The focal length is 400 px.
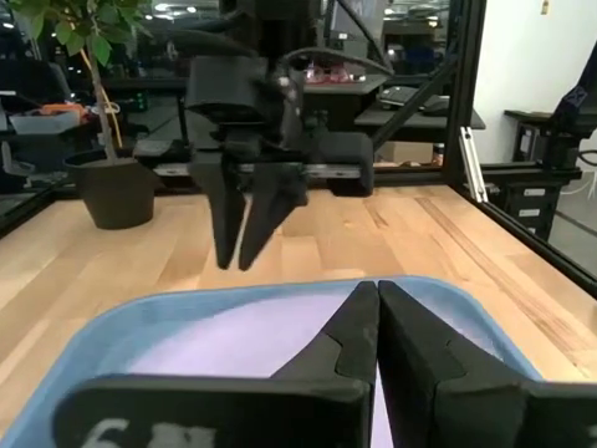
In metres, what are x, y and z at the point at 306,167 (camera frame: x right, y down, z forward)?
(0.007, -0.043, 0.307)

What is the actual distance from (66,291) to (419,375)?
1.609ft

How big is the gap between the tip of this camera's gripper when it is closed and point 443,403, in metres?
0.05

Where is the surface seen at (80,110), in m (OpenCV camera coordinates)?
(-1.431, -0.751, 2.797)

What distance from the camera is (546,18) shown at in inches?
111.79

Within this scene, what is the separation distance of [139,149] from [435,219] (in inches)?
18.19

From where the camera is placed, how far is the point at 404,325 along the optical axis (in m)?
0.07

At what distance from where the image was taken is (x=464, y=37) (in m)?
0.71

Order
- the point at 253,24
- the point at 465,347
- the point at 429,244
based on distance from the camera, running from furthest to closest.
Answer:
1. the point at 429,244
2. the point at 253,24
3. the point at 465,347

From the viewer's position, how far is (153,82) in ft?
11.49

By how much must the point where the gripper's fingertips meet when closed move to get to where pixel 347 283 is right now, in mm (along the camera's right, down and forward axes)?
(30, 40, 302)

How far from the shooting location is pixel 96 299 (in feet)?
1.48

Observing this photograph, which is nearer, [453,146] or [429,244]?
[429,244]

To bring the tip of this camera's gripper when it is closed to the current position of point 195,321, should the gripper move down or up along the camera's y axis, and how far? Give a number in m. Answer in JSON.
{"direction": "down", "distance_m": 0.072}

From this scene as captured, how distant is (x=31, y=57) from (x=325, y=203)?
3349 millimetres

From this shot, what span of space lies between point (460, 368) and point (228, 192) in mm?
266

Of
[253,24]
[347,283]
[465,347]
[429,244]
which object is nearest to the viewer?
[465,347]

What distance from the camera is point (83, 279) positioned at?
0.49 m

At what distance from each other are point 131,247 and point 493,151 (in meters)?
3.29

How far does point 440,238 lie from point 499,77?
3.03m

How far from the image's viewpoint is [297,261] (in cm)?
51.5

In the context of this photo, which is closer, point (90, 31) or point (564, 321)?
point (564, 321)

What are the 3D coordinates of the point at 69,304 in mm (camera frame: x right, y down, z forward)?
(-239, 84, 444)

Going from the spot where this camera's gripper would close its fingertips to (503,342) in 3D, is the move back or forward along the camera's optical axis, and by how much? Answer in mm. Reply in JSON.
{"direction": "forward", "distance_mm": 199}

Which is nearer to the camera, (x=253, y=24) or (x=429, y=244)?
(x=253, y=24)

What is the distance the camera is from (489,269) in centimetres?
47.7

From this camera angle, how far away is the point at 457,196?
2.433ft
